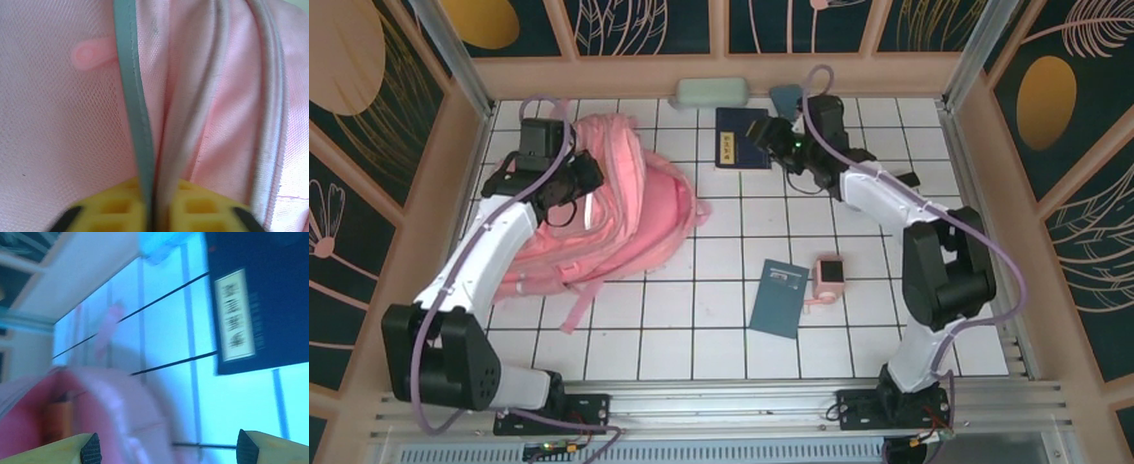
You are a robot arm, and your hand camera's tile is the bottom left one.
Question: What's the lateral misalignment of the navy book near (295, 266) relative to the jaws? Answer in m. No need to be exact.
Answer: Around 0.11 m to the right.

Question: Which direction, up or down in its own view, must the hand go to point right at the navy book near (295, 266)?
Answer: Nudge it up.

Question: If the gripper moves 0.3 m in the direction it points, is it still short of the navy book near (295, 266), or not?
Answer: nope

